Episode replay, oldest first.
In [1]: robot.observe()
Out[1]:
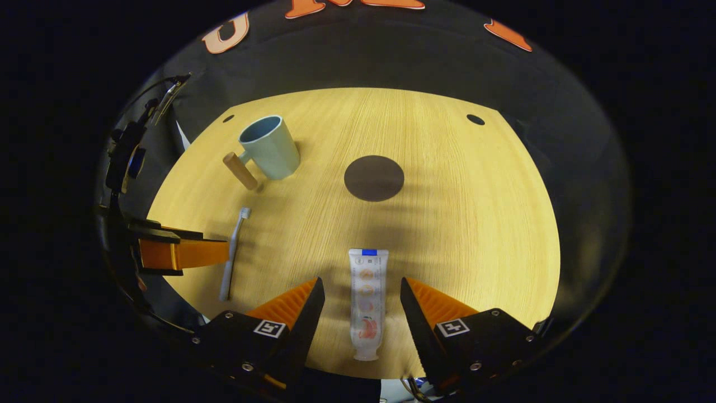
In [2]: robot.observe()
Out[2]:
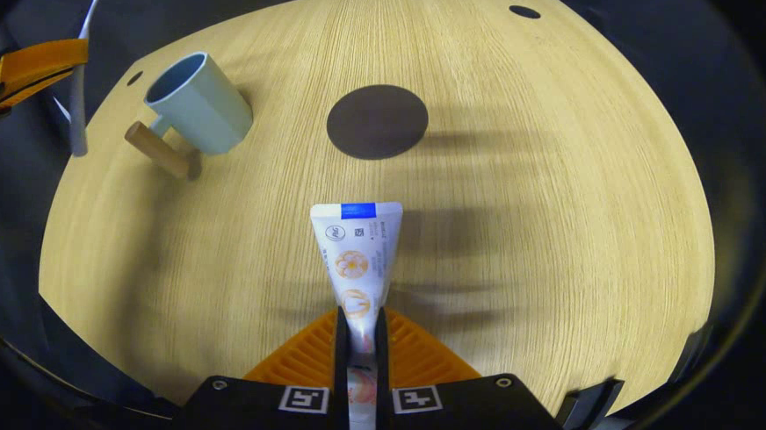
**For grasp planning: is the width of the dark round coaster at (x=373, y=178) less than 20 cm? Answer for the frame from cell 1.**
Yes.

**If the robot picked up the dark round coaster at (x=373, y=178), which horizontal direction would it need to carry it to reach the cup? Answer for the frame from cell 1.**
Left.

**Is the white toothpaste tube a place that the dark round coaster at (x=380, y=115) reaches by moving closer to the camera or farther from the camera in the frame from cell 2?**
Closer.

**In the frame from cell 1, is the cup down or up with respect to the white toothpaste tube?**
Up.

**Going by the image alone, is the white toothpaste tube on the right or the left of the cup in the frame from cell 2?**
Right.

